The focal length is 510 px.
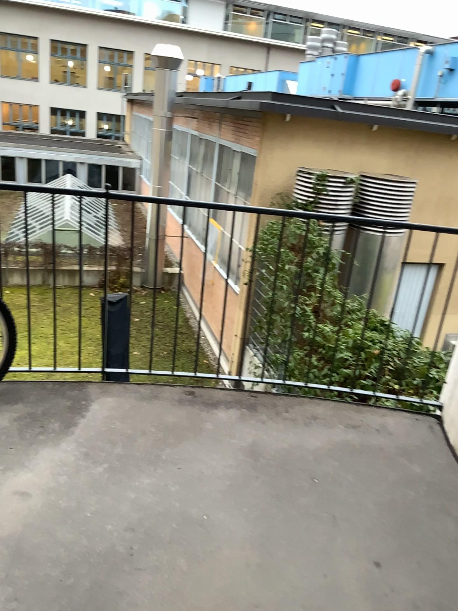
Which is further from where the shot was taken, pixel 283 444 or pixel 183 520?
pixel 283 444

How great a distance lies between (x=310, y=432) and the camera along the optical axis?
8.30ft

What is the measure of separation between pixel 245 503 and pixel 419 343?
1.35 metres

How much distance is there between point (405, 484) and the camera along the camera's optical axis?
2.23 metres

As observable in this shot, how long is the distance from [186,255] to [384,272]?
3.42 ft

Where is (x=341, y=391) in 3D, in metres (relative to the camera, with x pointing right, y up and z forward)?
(0.63, -0.52, 2.84)

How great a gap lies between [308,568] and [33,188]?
2.06m

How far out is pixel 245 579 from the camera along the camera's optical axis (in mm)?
1688

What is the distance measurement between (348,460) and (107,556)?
116 cm

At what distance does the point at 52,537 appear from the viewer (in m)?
1.75

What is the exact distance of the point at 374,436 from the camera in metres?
2.54

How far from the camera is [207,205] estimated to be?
258 cm

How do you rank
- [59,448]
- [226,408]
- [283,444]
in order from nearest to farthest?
[59,448] → [283,444] → [226,408]

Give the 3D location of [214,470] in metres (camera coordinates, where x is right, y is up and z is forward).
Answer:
(-0.06, -0.74, 2.18)

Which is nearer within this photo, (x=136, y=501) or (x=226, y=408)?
(x=136, y=501)

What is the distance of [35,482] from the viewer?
78.1 inches

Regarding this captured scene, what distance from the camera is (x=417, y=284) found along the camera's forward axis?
2.65 metres

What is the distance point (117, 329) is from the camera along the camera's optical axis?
8.90 ft

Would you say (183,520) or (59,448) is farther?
(59,448)

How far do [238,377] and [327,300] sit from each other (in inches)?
25.6

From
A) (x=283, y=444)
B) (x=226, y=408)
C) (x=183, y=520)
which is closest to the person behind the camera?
(x=183, y=520)

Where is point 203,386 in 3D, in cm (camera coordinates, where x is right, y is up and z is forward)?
(-14, -49, 281)

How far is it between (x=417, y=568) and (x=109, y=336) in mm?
1761
